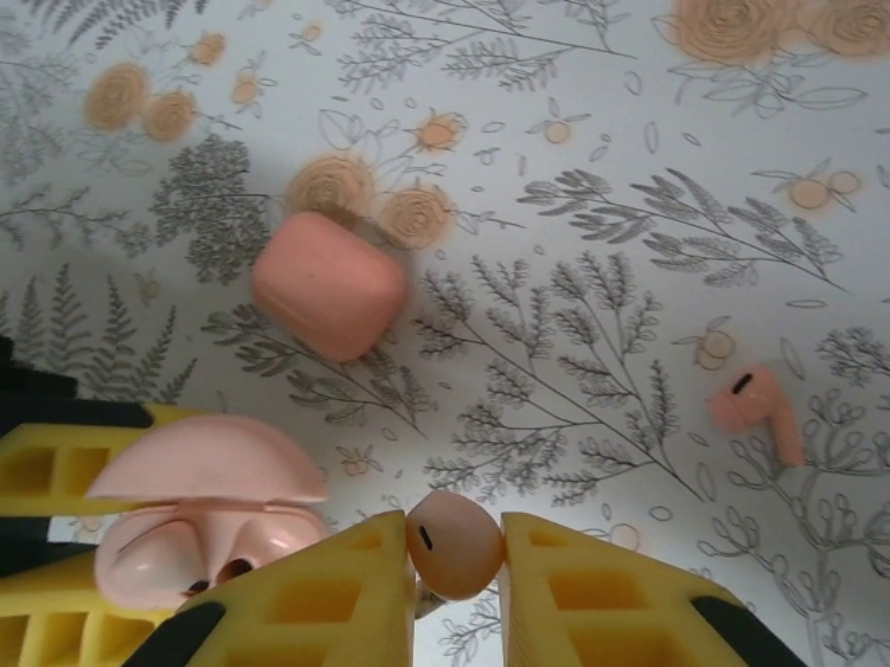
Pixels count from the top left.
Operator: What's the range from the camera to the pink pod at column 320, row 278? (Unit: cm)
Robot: 19.8 centimetres.
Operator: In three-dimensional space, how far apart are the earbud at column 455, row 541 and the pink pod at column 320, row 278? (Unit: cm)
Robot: 13.5 centimetres.
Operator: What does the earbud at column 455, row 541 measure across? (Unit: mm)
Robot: 16 millimetres.
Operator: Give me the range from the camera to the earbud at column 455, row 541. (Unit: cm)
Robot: 8.2 centimetres.
